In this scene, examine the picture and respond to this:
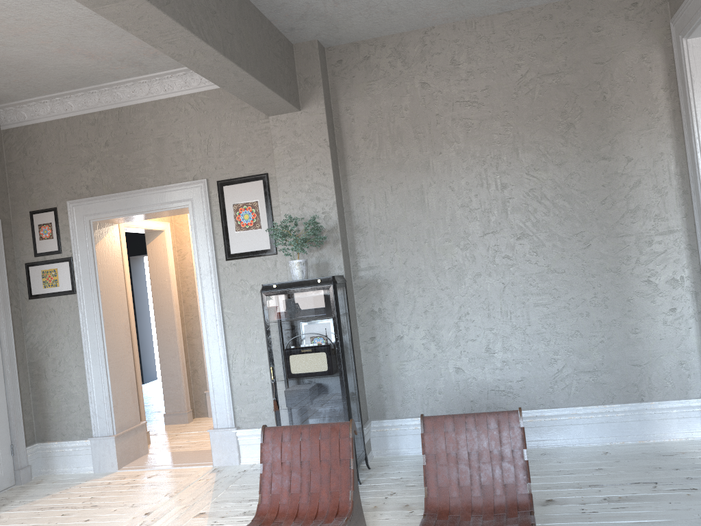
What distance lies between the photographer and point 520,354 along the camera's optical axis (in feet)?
15.1

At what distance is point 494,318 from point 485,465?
6.10 feet

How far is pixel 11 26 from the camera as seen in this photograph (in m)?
3.90

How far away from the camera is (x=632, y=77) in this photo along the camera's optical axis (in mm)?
4419

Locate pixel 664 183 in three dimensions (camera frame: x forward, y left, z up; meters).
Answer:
(4.38, -2.08, 0.58)

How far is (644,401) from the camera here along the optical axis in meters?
4.41

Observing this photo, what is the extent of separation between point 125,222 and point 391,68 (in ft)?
9.33

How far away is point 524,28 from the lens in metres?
4.57

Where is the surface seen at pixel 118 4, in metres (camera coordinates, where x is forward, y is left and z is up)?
(2.69, 1.15, 1.15)

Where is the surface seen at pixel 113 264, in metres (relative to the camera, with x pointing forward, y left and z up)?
(5.58, 2.42, -0.01)

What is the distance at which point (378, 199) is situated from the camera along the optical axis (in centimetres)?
481

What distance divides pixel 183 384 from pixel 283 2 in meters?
4.52

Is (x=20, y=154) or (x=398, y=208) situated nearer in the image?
(x=398, y=208)

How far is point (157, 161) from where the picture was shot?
521 cm

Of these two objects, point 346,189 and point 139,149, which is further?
point 139,149

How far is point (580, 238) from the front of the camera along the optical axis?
4508 millimetres

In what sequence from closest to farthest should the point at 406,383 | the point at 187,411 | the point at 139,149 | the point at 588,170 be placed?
the point at 588,170, the point at 406,383, the point at 139,149, the point at 187,411

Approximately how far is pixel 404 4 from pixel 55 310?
3.98 metres

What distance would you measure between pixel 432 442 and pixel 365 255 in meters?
2.11

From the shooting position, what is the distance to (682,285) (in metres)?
4.37

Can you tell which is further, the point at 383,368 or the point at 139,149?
the point at 139,149

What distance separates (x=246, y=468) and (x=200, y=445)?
111 cm

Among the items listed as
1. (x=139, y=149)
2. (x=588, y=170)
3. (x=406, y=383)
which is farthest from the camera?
(x=139, y=149)
